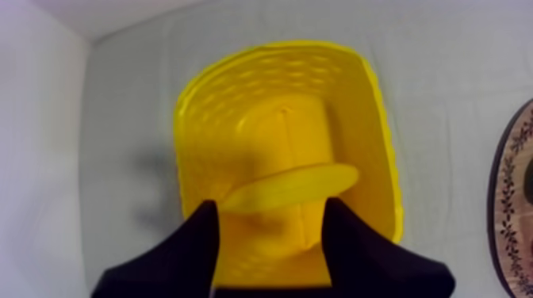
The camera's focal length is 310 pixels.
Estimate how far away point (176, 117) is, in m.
0.27
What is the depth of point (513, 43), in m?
0.32
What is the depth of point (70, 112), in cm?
44.6
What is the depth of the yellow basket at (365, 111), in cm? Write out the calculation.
Physical size ≈ 18.5 cm
Edge pixels: (178, 179), (394, 152)
Size in pixels = √((394 − 178)² + (179 − 152)²) = 218 px
Distance from the camera = focal length × physical size ÷ size in pixels = 310 × 18.5 ÷ 218 = 26.3 cm
